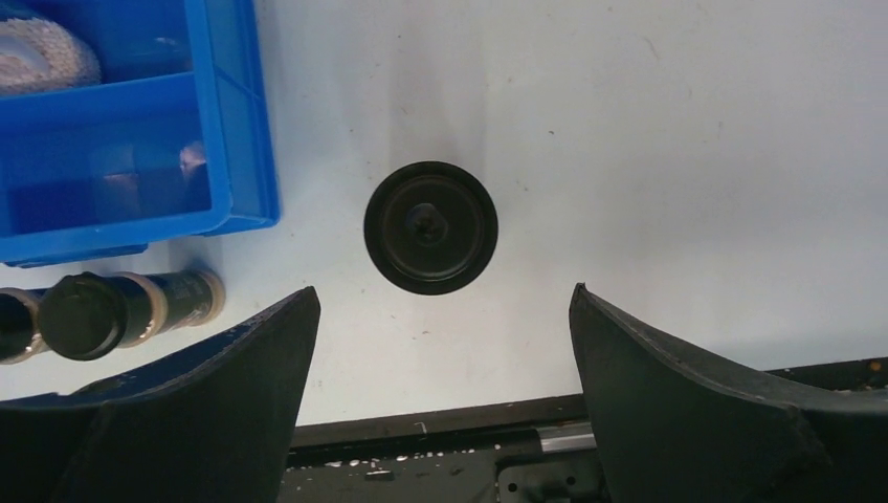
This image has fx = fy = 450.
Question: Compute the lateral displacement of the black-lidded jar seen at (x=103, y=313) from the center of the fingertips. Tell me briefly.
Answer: About 16.1cm left, I think.

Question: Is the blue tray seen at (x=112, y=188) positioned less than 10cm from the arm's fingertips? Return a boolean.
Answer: False

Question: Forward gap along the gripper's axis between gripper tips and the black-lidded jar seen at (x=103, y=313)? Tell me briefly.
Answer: I'd say 2.9cm.

